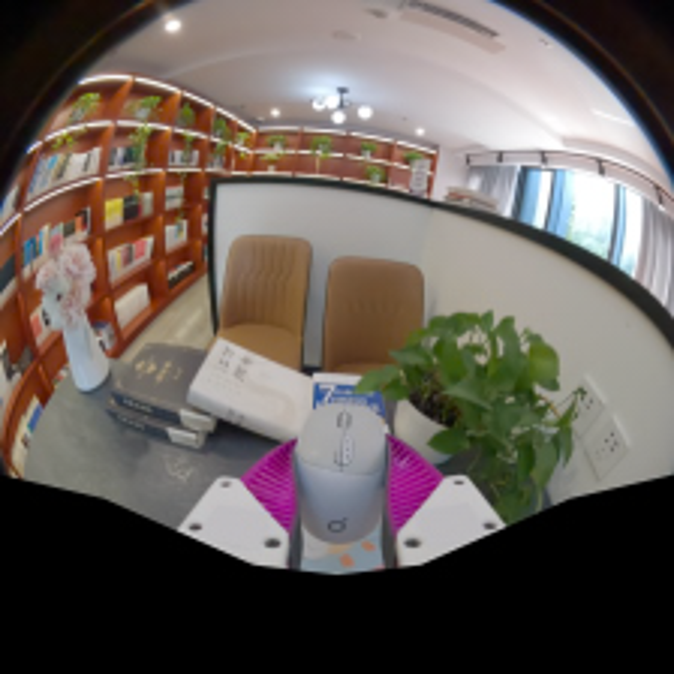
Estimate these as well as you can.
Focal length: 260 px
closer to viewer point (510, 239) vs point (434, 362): point (434, 362)
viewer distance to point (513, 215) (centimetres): 262.9
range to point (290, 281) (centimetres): 120.2
